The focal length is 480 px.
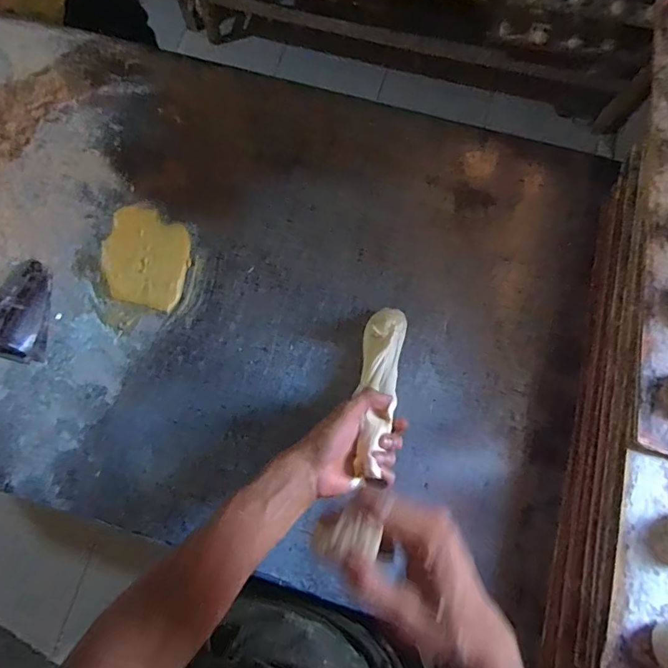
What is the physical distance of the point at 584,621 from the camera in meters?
0.459

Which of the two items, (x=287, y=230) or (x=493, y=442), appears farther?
(x=287, y=230)

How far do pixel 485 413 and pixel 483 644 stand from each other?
0.944ft

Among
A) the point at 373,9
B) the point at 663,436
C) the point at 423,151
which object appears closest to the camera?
the point at 663,436

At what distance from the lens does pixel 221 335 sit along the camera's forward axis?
1.885 ft

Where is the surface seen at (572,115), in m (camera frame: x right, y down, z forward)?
(0.807, -0.742, 1.641)

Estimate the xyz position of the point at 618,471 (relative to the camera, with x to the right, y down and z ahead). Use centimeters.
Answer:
(27.3, 13.2, 47.5)

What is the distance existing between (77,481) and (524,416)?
0.514 metres

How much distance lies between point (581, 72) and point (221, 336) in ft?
5.061

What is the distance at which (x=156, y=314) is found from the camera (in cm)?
57.9

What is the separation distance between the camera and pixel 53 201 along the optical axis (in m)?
0.624

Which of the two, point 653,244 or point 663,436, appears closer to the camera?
point 663,436

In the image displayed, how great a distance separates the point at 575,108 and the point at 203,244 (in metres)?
1.550

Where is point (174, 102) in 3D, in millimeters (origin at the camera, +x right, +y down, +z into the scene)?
(-228, -332, 674)

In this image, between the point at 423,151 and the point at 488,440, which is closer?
the point at 488,440

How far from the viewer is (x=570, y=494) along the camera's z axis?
52.9 centimetres

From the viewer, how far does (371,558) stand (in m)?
0.294

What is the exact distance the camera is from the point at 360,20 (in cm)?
160.4

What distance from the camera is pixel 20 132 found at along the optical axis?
0.646m

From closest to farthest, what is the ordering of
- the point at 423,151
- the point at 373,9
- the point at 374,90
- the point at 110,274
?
the point at 110,274 → the point at 423,151 → the point at 373,9 → the point at 374,90

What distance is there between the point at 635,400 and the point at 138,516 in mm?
529

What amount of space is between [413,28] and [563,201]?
1.155 metres

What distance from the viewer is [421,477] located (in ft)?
1.778
